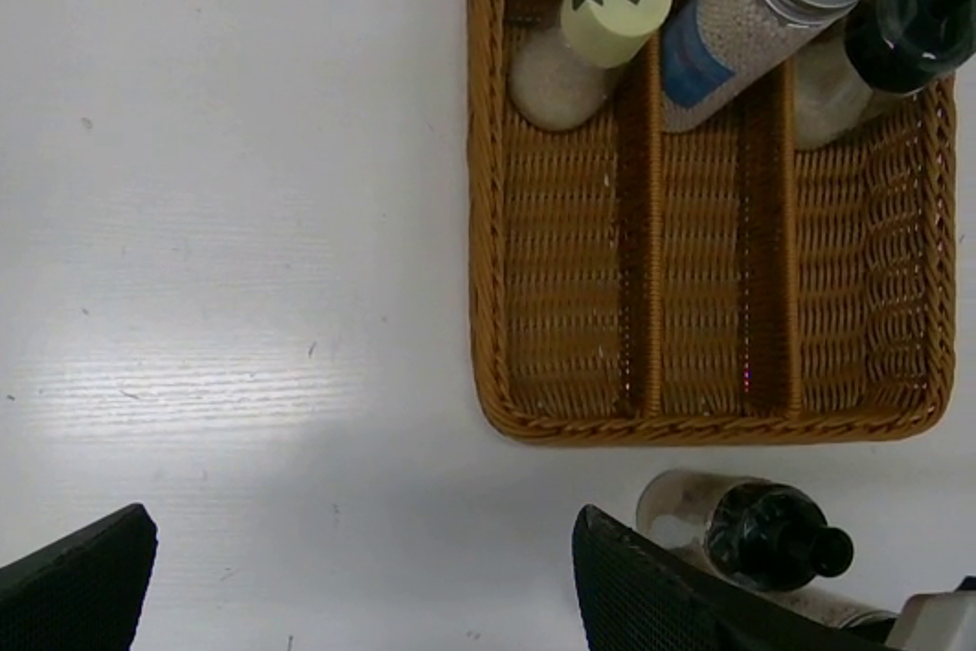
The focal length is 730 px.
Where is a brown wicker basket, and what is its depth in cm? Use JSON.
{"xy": [712, 284], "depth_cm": 47.6}
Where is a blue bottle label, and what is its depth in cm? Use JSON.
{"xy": [692, 72], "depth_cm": 40.4}
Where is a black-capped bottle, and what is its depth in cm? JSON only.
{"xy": [758, 532], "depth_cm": 37.4}
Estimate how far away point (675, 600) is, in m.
0.094
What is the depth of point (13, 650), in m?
0.093
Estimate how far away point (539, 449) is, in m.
0.474
